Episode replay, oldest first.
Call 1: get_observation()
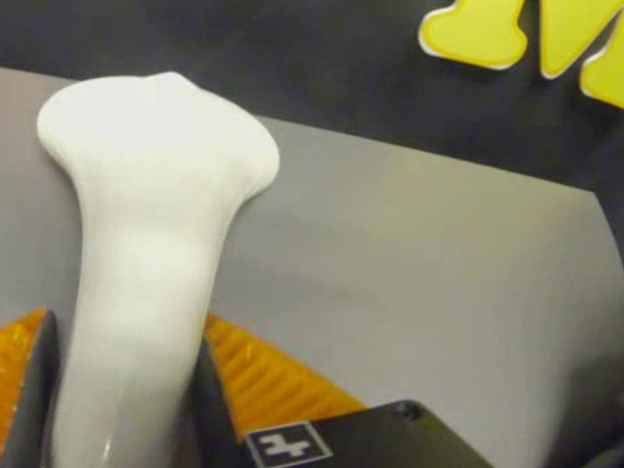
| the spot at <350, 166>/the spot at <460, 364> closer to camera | The spot at <460, 364>. |
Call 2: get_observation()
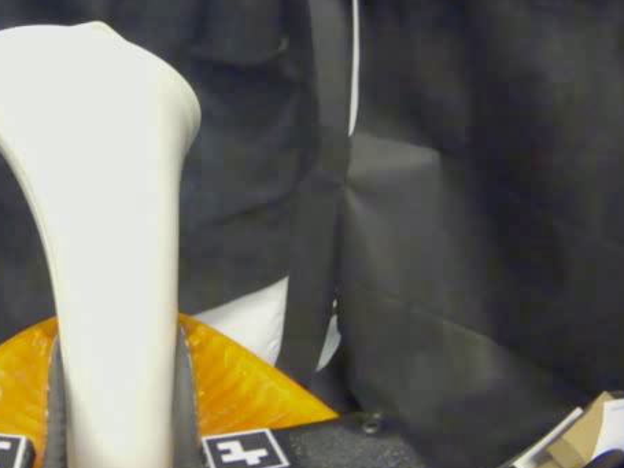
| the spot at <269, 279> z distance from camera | 40.2cm. |
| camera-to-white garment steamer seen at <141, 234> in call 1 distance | 12.3cm. |
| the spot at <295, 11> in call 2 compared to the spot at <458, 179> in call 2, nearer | The spot at <295, 11> in call 2. |
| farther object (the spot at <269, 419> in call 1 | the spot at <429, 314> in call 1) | The spot at <429, 314> in call 1. |
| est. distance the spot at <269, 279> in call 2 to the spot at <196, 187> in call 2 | 12.6cm. |
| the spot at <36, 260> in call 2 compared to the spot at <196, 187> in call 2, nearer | The spot at <36, 260> in call 2. |
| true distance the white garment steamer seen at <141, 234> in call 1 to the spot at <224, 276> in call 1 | 3.1cm. |
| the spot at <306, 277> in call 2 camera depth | 109.8cm. |
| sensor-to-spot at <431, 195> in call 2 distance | 94.0cm. |
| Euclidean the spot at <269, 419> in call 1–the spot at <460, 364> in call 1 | 8.6cm. |
